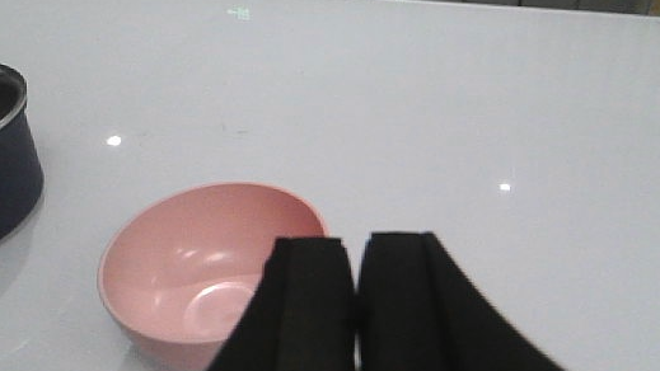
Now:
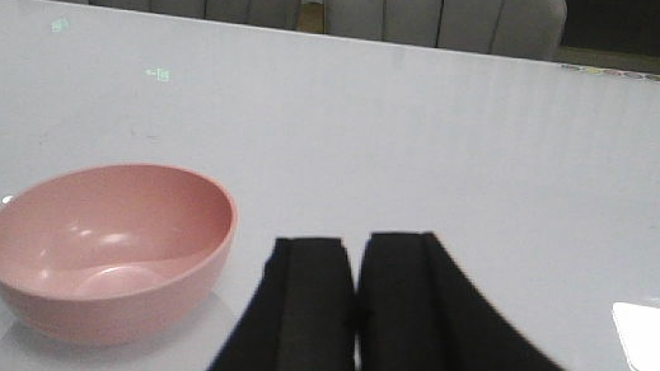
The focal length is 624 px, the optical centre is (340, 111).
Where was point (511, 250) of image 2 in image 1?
[606, 254]
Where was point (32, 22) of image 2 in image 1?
[121, 6]
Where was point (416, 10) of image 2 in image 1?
out of view
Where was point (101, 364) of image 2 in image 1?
out of view
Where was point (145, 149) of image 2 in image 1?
[236, 147]
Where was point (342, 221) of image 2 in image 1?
[430, 224]
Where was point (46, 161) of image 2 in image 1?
[147, 165]
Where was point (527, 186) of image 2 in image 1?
[622, 175]
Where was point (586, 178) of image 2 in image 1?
out of view
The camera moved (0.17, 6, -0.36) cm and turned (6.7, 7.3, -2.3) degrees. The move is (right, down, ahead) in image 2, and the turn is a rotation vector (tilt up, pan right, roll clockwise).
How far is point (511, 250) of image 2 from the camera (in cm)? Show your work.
Same point in image 1: (606, 254)
Lens distortion: small
With the camera's turn undone = (606, 254) rotated by (-6.7, -7.3, 2.3) degrees = (517, 334)
Parallax in y = 334 − 250 = 84 px
Pixels from centre = 334 − 111 = 223 px
Depth = (focal length × move down − pixels from centre × move ahead) / parallax = (624 × 6 − 223 × (-0.36)) / 84 = (3744 − (-80.28)) / 84 = 3824.28 / 84 = 45.5 cm
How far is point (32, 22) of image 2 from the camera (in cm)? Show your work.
Same point in image 1: (121, 6)
Lens distortion: small
With the camera's turn undone = (121, 6) rotated by (-6.7, -7.3, 2.3) degrees = (34, 66)
Parallax in y = 66 − 22 = 44 px
Pixels from centre = 66 − 111 = -45 px
Depth = (focal length × move down − pixels from centre × move ahead) / parallax = (624 × 6 − (-45) × (-0.36)) / 44 = (3744 − 16.2) / 44 = 3727.8 / 44 = 84.7 cm
